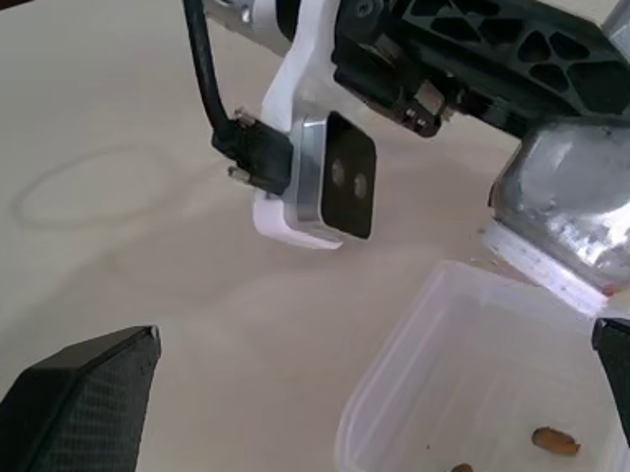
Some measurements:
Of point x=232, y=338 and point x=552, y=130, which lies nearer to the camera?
point x=552, y=130
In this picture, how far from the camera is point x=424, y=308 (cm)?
31.1 centimeters
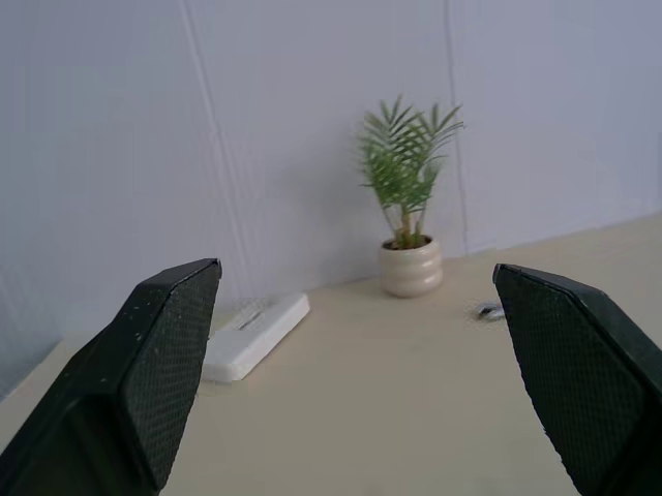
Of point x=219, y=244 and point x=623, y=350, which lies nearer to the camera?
point x=623, y=350
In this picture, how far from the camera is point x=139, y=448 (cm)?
6.2 centimeters
